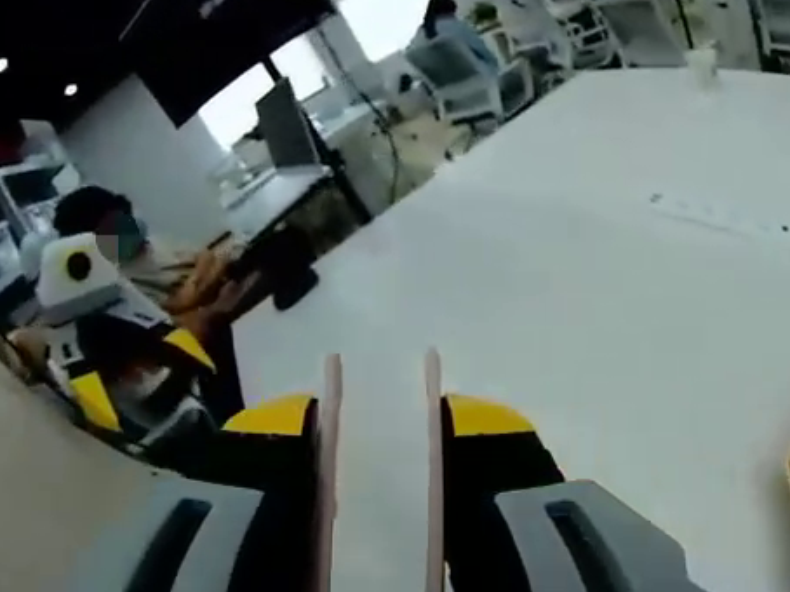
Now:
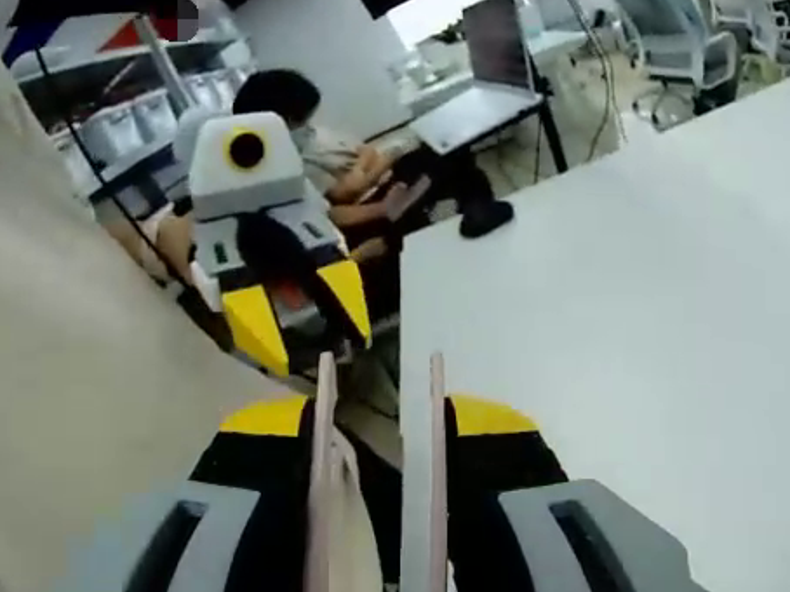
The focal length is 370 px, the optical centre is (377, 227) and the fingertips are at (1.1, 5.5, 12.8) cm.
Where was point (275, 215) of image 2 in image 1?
[110, 311]
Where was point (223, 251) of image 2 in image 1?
[68, 349]
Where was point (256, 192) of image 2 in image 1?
[90, 297]
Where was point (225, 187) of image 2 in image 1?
[66, 297]
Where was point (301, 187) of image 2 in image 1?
[123, 289]
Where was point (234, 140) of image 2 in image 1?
[68, 258]
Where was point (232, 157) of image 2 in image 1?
[69, 272]
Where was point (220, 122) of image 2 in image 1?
[55, 245]
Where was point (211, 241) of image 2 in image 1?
[60, 342]
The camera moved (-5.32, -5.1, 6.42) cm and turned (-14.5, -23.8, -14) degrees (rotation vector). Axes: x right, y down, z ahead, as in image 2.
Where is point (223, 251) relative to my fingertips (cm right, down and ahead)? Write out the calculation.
Match in image 1: (68, 349)
Lens distortion: too large to triangulate
Estimated depth ≈ 20.8 cm
Right of the camera ≈ -9.2 cm
Down from the camera ≈ 1.4 cm
Offset = (right, down, depth) − fingertips = (-9.2, 1.4, 20.8) − (1.1, 5.5, 12.8) = (-10.3, -4.1, 8.0) cm
If I closed now, would that point be between the fingertips? no
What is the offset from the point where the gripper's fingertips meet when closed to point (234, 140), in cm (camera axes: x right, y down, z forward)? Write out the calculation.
Match in image 1: (68, 258)
Lens distortion: too large to triangulate
Estimated depth ≈ 21.9 cm
Right of the camera ≈ -9.1 cm
Down from the camera ≈ -5.6 cm
Offset = (right, down, depth) − fingertips = (-9.1, -5.6, 21.9) − (1.1, 5.5, 12.8) = (-10.2, -11.1, 9.1) cm
If I closed now, would that point be between the fingertips? no
